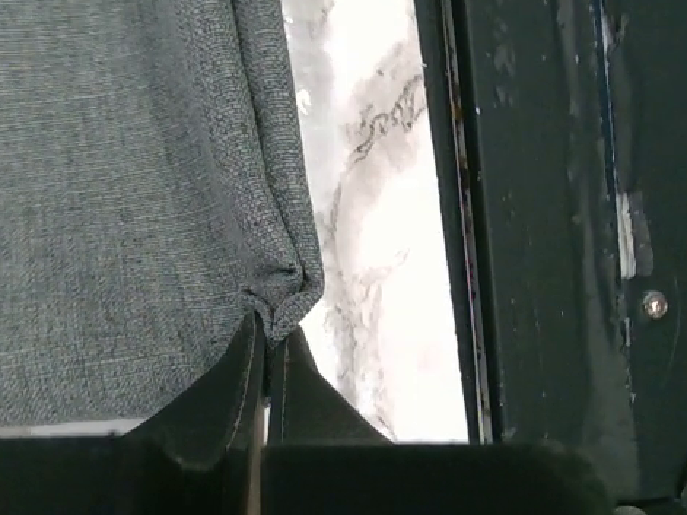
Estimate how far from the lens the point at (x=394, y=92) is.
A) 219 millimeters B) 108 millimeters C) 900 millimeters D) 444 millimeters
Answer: A)
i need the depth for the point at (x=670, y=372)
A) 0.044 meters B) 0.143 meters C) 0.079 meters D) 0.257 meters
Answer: D)
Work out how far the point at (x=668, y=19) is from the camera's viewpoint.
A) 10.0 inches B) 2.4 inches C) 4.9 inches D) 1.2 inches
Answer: A)
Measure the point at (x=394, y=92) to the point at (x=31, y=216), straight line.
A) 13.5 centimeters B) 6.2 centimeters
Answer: A)
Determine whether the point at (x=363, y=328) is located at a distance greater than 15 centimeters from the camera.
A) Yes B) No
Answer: A)
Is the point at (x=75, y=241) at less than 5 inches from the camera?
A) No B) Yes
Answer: A)
